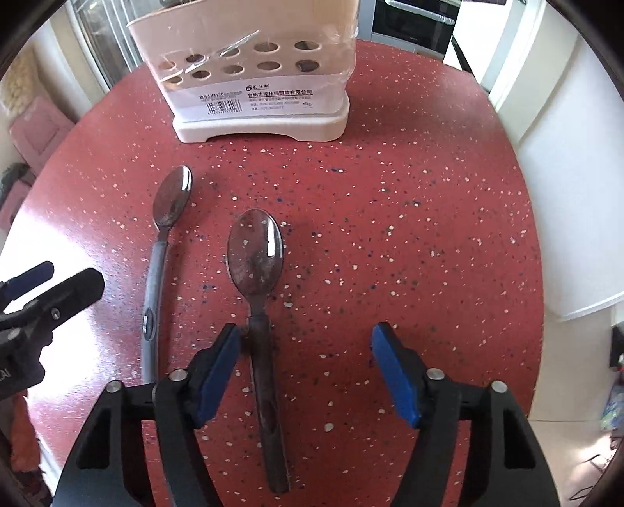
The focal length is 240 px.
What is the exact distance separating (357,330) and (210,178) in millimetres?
145

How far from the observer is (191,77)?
4.47 inches

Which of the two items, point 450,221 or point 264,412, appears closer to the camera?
point 264,412

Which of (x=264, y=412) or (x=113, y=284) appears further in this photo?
(x=113, y=284)

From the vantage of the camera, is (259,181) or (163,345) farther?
(259,181)

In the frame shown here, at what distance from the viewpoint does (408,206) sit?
15.0cm

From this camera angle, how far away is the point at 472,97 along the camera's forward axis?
8.73 inches

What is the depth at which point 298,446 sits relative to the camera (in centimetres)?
10.2

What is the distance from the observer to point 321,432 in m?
0.105

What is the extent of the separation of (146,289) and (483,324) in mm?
218

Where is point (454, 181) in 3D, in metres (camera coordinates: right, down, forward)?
(0.121, -0.070, 0.159)

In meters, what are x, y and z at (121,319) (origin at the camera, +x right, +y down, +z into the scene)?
(-0.125, 0.036, 0.125)

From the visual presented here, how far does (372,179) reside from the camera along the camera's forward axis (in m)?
0.158

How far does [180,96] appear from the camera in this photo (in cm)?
13.0

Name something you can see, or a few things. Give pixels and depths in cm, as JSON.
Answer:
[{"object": "holder", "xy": [254, 78], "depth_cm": 11.9}]

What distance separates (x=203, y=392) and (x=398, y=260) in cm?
12.3

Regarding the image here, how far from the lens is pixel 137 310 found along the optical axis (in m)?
0.127

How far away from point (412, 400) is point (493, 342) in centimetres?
10.3
